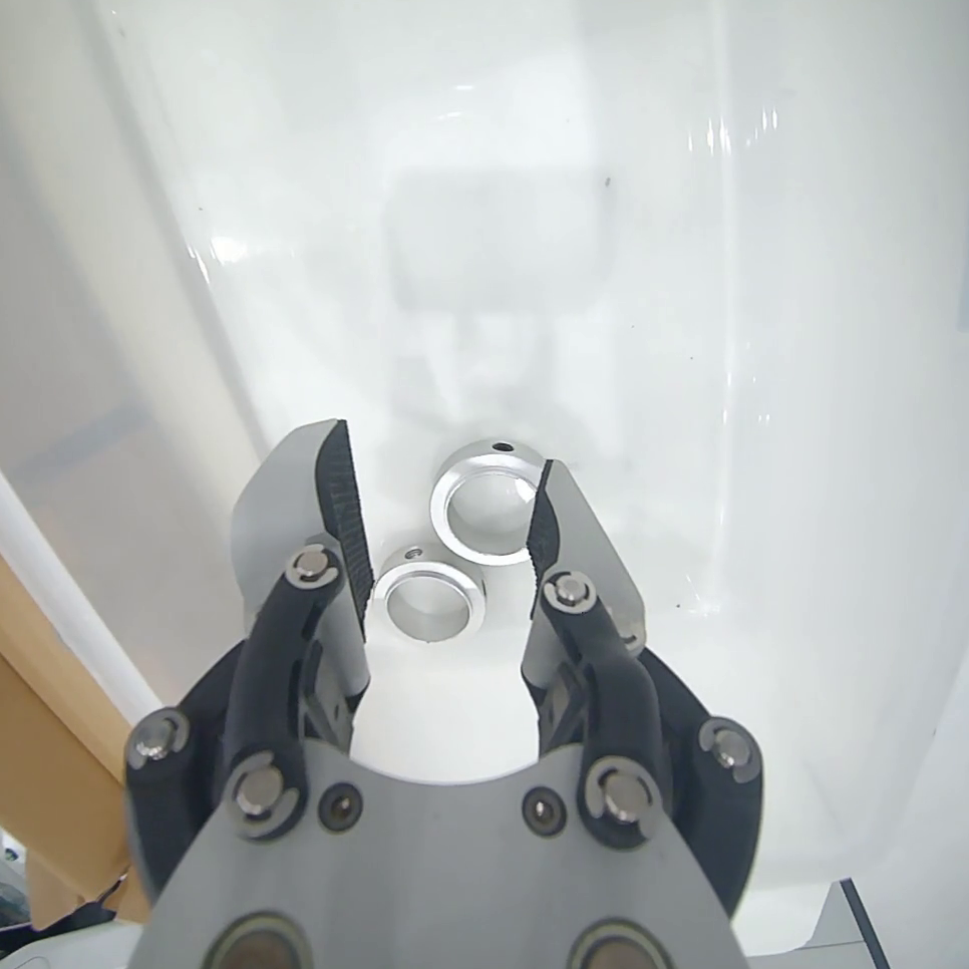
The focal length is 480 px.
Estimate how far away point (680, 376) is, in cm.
16.2
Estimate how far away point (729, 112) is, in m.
0.128
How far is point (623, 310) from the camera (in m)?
0.155
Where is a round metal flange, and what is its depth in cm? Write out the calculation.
Position in the image: (486, 488)
Edges: (473, 562), (494, 438)
Size in pixels = sqrt((494 - 473)^2 + (562 - 438)^2) = 126 px
Real size: about 5.0 cm
Distance = focal length * real size / size in pixels = 480 * 5.0 / 126 = 19.0 cm
